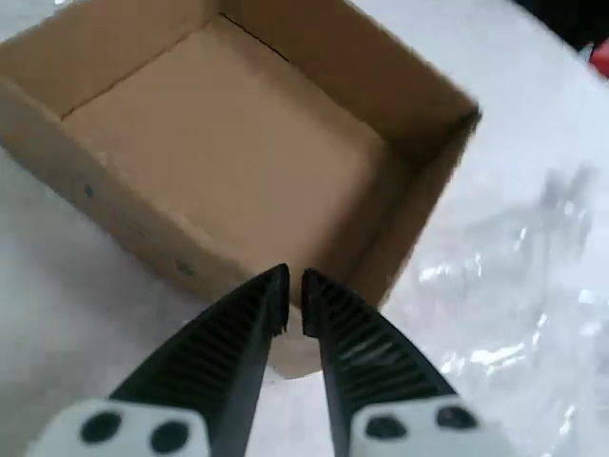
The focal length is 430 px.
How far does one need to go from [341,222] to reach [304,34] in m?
0.119

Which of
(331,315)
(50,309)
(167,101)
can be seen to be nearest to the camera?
(331,315)

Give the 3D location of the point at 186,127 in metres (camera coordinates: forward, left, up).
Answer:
(0.245, 0.071, 0.058)

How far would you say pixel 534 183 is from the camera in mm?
298

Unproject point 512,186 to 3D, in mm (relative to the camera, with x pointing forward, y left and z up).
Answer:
(290, -136, 29)

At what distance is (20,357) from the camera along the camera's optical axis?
6.51 inches

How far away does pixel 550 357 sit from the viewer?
241 millimetres

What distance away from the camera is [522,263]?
26.2 cm

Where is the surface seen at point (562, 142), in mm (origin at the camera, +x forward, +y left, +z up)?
(334, -195, 67)

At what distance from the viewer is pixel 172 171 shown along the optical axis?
231 mm

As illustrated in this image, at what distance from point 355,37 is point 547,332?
0.202 meters

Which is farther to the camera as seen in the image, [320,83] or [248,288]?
[320,83]

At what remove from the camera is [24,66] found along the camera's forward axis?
0.589 ft

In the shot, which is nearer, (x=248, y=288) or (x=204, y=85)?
(x=248, y=288)

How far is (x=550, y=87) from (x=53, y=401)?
411mm

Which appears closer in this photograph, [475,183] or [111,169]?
[111,169]

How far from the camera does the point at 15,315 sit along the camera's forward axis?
171 mm

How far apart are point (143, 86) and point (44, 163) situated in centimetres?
8.7

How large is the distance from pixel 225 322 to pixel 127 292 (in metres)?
0.101

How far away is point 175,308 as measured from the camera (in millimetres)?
194

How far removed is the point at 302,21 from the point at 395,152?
0.100 metres

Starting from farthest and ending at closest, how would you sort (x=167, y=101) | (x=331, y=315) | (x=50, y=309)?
1. (x=167, y=101)
2. (x=50, y=309)
3. (x=331, y=315)

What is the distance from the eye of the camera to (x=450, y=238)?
0.254m
